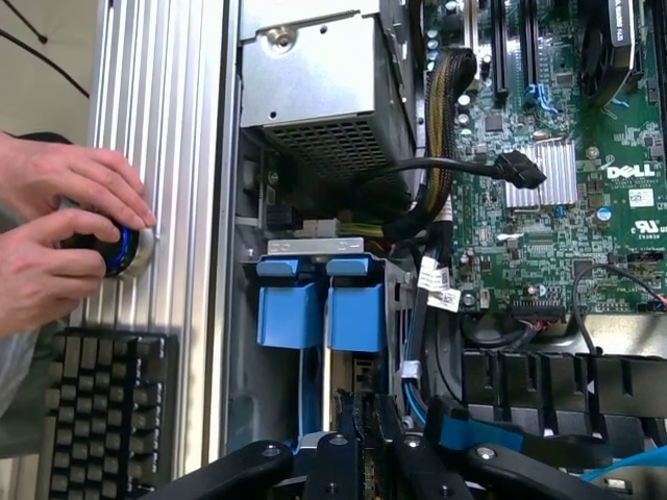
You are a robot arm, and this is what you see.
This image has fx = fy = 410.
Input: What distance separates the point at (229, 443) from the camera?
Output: about 18.0 cm
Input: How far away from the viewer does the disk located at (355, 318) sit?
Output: about 17.1 cm
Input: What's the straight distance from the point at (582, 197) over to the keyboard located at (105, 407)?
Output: about 40.9 cm
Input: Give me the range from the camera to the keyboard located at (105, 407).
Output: about 35.0 cm
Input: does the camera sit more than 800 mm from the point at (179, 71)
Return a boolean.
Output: false
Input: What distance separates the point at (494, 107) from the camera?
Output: about 29.8 cm
